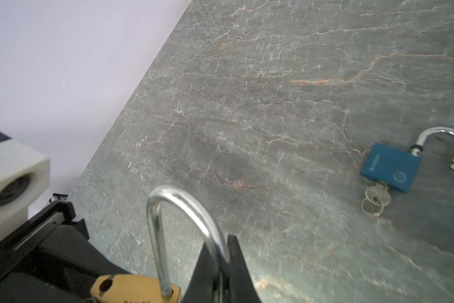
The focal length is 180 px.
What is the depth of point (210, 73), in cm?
36.9
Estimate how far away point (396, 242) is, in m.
0.17
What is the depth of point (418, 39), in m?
0.21
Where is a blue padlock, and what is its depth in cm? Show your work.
Position in the image: (391, 166)
Endpoints: (384, 182), (397, 148)
Size in the image = √((397 - 384)² + (182 - 148)²) = 36 px
Actual size ≈ 3.4 cm
Depth = focal length × actual size / size in the image = 180 × 3.4 / 36 = 17.0 cm
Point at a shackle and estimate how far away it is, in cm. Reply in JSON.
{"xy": [417, 148], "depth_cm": 17.3}
